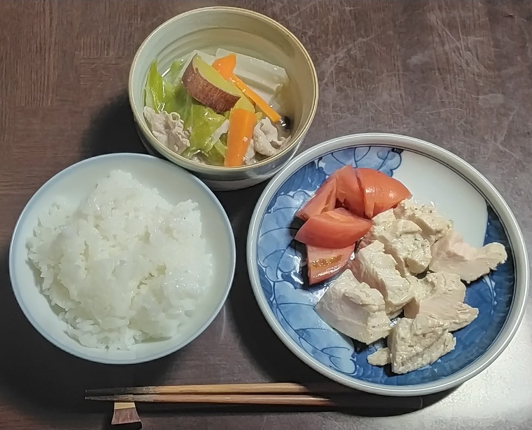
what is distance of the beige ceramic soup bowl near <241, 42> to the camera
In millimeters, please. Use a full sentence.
The distance between the lens and the beige ceramic soup bowl near <241, 42> is 570 mm.
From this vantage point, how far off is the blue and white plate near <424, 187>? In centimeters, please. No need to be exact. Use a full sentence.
The blue and white plate near <424, 187> sits 58 cm from the camera.
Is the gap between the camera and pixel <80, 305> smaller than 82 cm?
Yes.
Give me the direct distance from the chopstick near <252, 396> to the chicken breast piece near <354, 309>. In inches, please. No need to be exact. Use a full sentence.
The straight-line distance between the chopstick near <252, 396> and the chicken breast piece near <354, 309> is 3 in.
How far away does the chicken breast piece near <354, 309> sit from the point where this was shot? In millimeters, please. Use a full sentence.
Seen from the camera, the chicken breast piece near <354, 309> lies at a depth of 531 mm.
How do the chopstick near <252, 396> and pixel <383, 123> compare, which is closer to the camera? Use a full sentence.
Checking the chopstick near <252, 396> against pixel <383, 123>, the one with less depth is the chopstick near <252, 396>.
